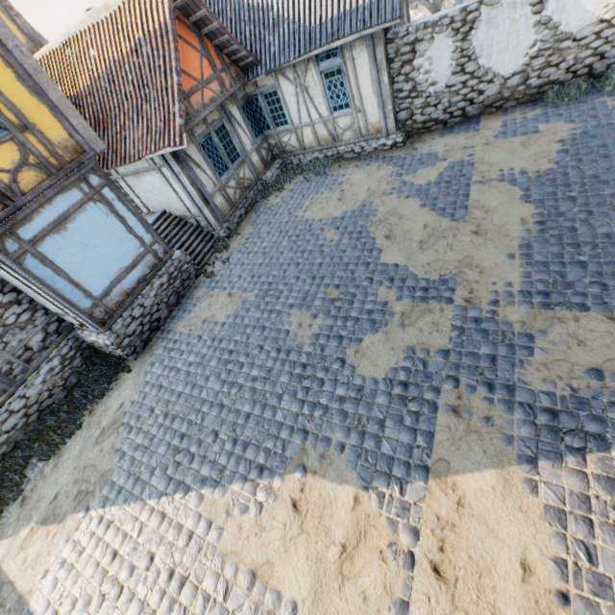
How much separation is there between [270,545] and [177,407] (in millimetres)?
3483

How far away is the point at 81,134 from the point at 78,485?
7.78 meters

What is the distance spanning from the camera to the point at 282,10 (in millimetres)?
9445

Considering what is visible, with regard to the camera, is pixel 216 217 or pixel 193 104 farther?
pixel 216 217

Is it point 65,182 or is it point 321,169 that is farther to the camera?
point 321,169

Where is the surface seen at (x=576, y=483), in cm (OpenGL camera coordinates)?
(325, -214, -373)

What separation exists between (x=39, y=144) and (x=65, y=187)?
0.90 meters

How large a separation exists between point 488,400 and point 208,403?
5.23m

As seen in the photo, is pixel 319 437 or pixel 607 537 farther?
pixel 319 437

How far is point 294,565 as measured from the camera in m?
4.20

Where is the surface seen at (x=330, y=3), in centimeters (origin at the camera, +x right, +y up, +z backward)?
(64, 860, -870)

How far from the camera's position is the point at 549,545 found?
11.4 feet

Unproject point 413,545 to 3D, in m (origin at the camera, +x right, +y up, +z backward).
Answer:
(1.34, -3.01, -3.89)

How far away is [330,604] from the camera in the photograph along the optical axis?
3.82 meters

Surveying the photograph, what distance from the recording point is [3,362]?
24.1 feet

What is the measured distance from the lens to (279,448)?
5.33 m

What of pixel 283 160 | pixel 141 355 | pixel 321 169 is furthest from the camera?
pixel 283 160

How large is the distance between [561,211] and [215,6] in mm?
12653

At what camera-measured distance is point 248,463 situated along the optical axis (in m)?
5.35

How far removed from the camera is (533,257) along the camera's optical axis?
19.6 ft

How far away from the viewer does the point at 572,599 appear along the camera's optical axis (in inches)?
125

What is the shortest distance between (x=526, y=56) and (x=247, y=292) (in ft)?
34.5

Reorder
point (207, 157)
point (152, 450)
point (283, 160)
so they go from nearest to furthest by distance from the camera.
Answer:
point (152, 450), point (207, 157), point (283, 160)
